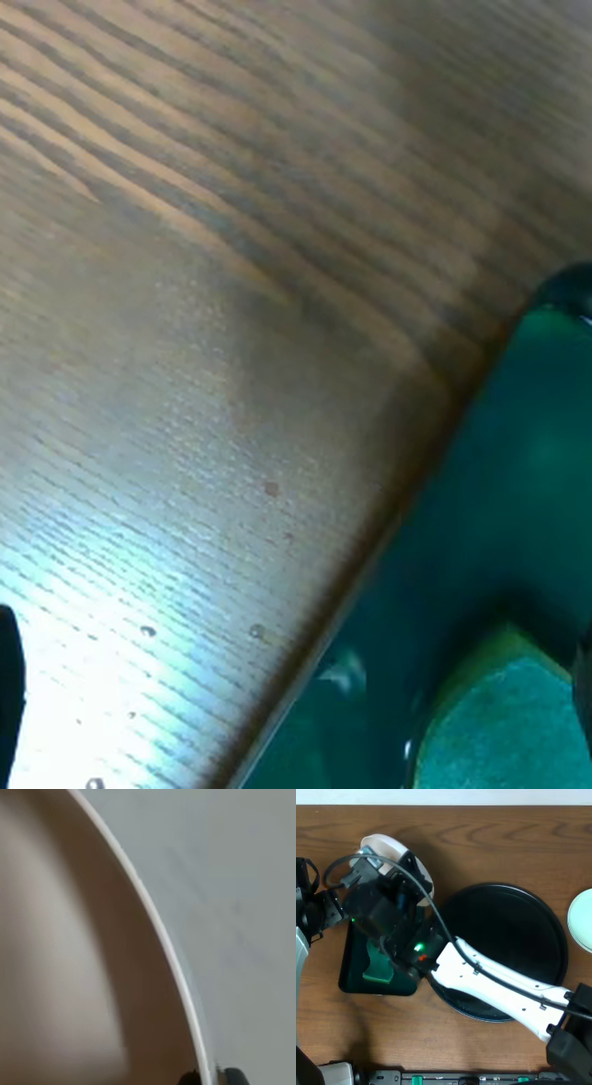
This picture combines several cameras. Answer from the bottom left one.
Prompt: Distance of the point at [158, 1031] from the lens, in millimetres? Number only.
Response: 106

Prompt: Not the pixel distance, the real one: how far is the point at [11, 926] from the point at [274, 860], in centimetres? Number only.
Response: 36.6

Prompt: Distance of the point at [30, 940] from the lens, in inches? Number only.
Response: 4.7

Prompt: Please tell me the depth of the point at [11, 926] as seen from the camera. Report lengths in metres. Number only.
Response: 0.122

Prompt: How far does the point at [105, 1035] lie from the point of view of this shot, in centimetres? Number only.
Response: 11.3

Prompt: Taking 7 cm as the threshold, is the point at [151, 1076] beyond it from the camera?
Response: yes

